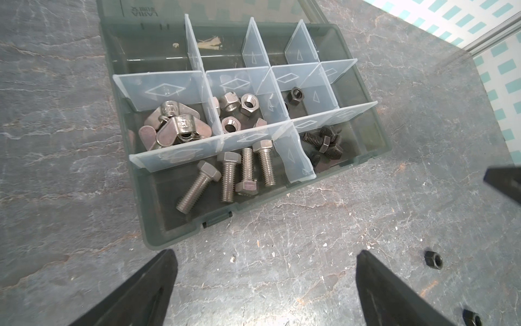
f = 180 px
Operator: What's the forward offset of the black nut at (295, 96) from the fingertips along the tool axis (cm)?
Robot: 21.8 centimetres
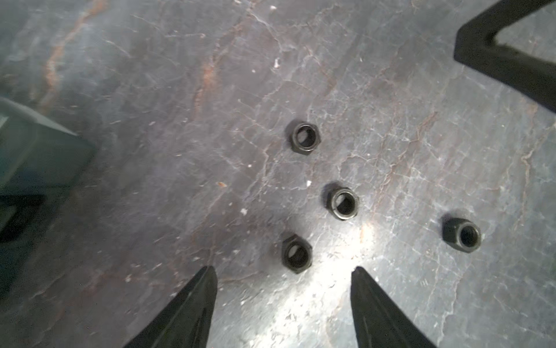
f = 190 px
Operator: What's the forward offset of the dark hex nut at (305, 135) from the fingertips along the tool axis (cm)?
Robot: 8.7 centimetres
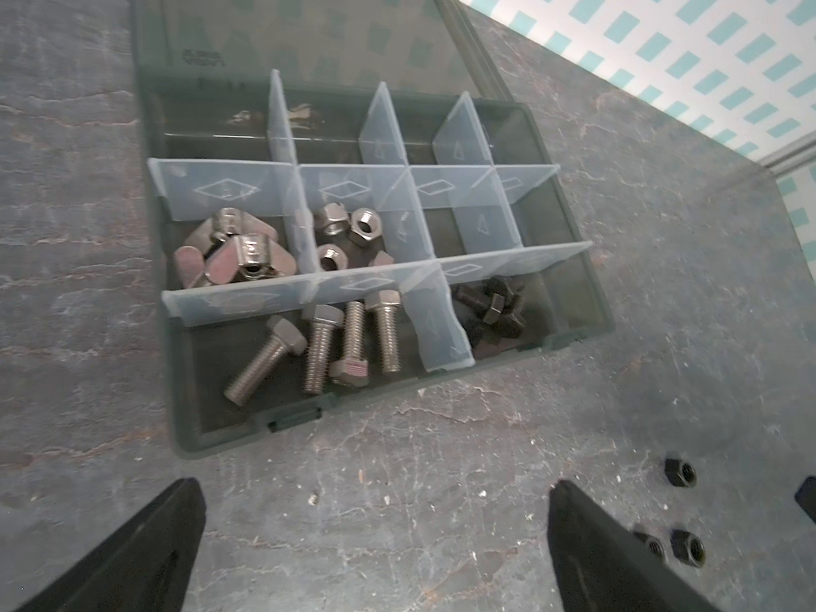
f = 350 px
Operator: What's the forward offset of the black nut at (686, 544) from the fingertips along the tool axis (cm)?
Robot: 10.2 centimetres
